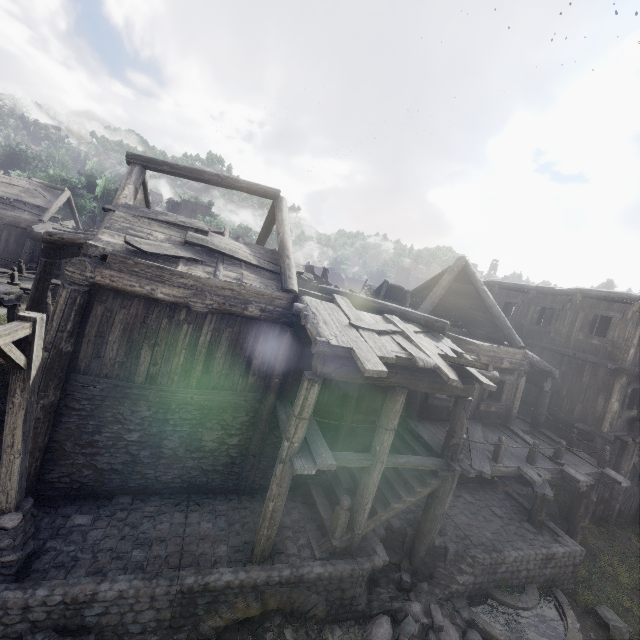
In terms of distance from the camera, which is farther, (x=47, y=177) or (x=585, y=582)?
(x=47, y=177)

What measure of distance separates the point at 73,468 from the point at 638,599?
59.6 ft

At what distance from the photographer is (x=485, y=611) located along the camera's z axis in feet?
28.7

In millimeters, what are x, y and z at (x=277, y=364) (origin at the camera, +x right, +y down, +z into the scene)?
(-1160, 1215, 8734)

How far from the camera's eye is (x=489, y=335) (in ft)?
43.6

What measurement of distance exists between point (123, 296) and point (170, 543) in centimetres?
567

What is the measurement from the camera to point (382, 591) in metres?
8.45

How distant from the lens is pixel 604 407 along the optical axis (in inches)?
524

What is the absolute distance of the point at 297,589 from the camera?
7066 mm

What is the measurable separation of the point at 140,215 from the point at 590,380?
59.6 ft

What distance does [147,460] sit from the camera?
26.5 ft

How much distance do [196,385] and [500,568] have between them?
985cm

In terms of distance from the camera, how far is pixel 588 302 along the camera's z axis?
47.6 ft

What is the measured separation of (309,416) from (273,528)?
2709 millimetres

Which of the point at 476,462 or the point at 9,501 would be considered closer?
the point at 9,501

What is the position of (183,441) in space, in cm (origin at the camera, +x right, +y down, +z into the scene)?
(-356, 317, 834)

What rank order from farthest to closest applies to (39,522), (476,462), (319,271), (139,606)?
1. (319,271)
2. (476,462)
3. (39,522)
4. (139,606)

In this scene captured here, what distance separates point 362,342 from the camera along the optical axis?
7.02 meters

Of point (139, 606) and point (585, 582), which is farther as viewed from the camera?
point (585, 582)

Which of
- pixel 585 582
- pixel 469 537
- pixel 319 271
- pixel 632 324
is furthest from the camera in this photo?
pixel 319 271

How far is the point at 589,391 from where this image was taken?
1387cm

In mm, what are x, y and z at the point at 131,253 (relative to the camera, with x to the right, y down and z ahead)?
(-4390, -1549, 7453)

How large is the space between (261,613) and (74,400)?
21.3ft
